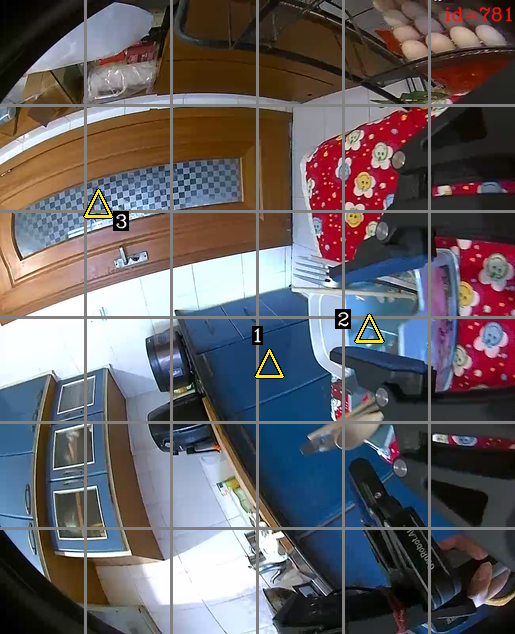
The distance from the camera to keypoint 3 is 85 centimetres.
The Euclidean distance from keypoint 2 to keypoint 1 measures 80 centimetres.
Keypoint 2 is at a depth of 24 centimetres.
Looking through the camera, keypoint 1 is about 101 centimetres away.
